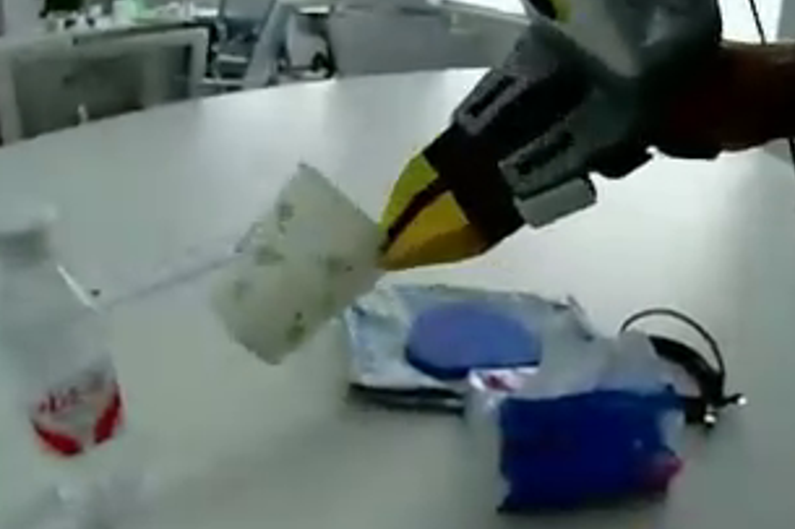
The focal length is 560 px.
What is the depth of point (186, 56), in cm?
109.9
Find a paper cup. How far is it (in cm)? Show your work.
Position in the image: (306, 261)
Opposite edges: (242, 342), (353, 203)
Apparent size = √((353 − 242)² + (342 − 203)²) = 178 px
Real size ≈ 9.0 cm
Distance from the camera = focal length × real size ÷ apparent size = 560 × 9.0 ÷ 178 = 28.3 cm
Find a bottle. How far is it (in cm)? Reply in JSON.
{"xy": [50, 327], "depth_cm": 21.3}
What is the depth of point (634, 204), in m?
0.632
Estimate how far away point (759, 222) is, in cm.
62.6
